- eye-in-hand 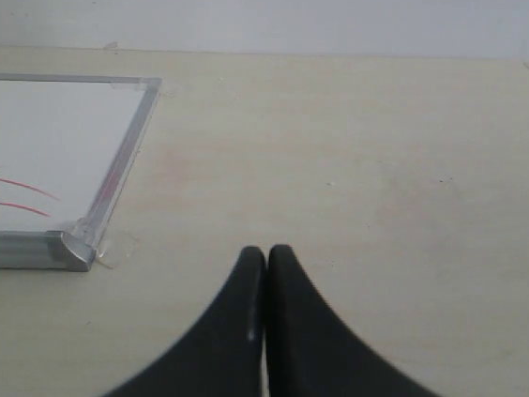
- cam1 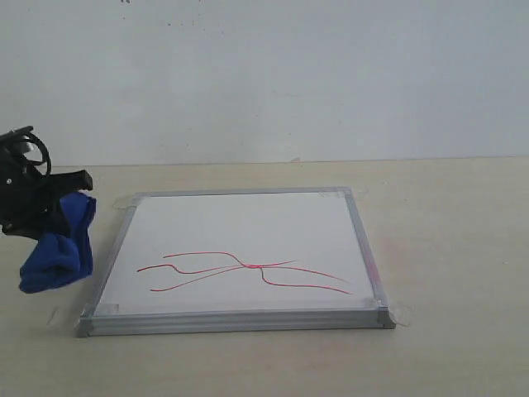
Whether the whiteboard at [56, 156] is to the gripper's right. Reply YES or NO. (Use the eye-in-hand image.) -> NO
